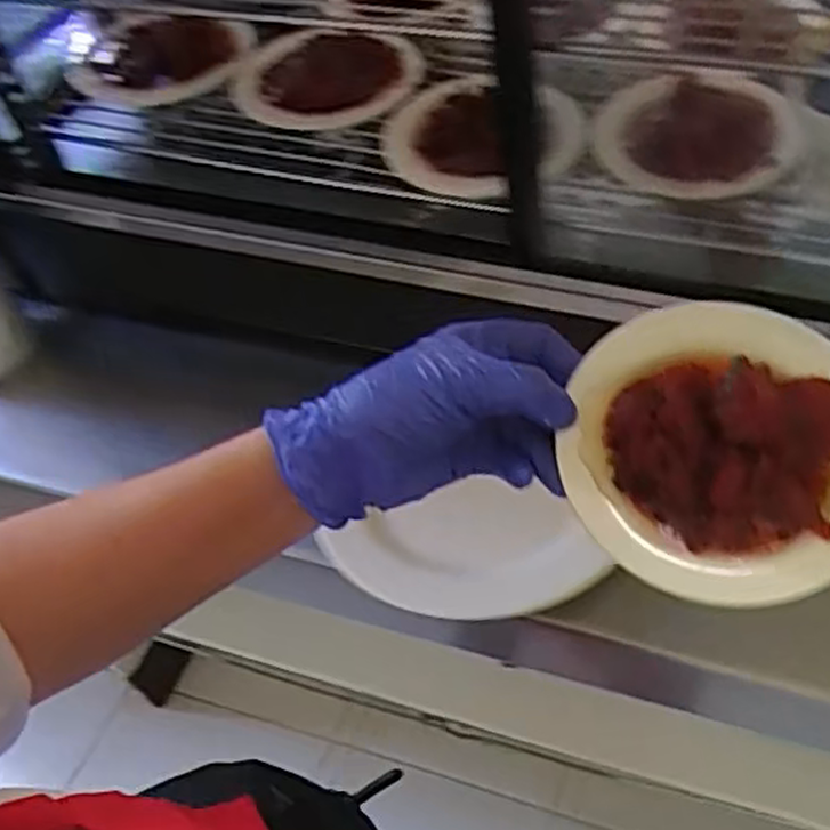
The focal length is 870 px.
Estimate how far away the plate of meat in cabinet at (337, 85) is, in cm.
70.1
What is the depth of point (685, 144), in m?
0.615
